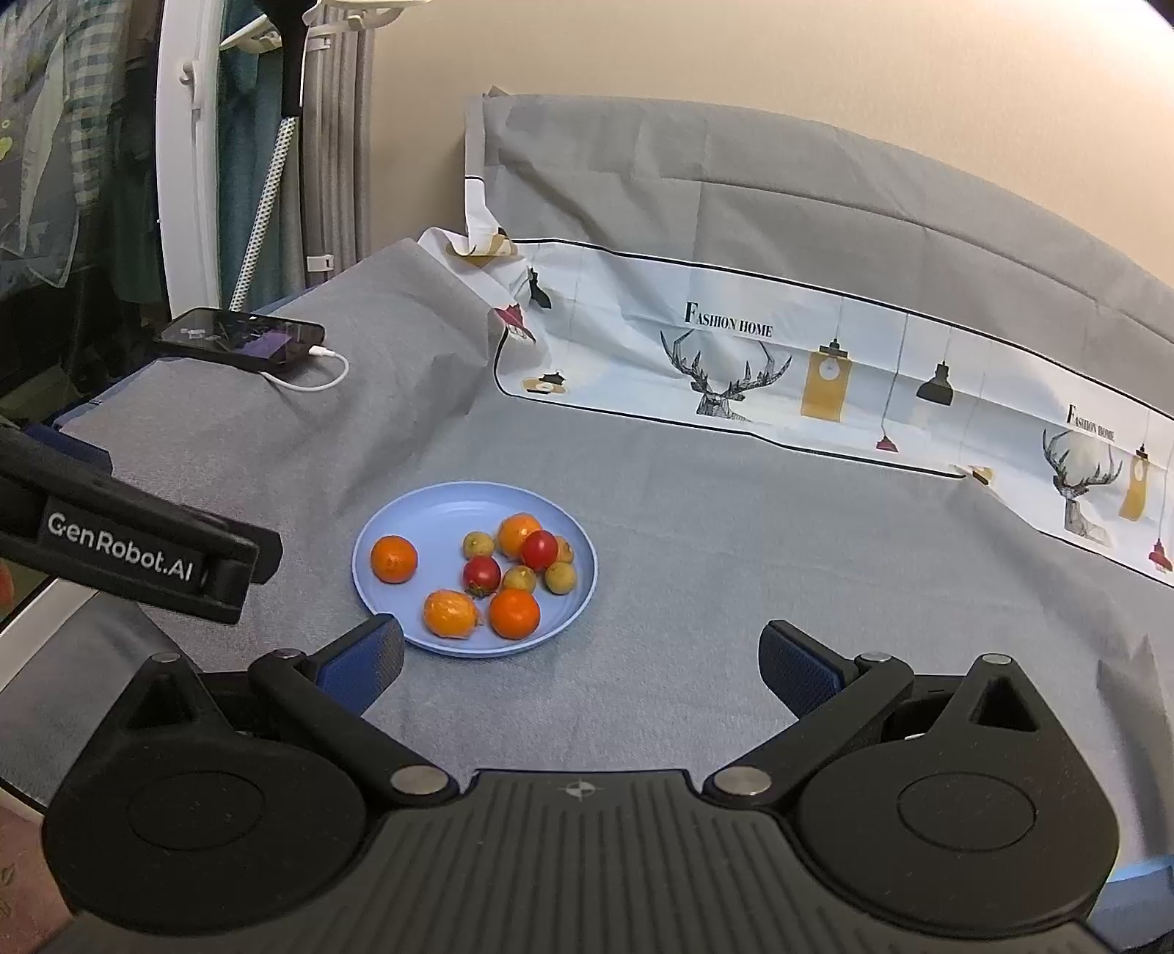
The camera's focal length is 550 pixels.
Prompt: If this photo were printed on clear film and viewed from the front, would the black phone be on the left or right of the orange located at <515, 614>?
Response: Left.

Prompt: Sweeping a ruler's edge top-to-bottom across the picture, which object does it meet first, the black phone or the orange located at <515, 614>?
Response: The black phone.

Prompt: If the black phone started tipping sideways toward the orange located at <515, 614>, which side of the black phone, right or left as the camera sees it, would need a brace?
Response: Right.

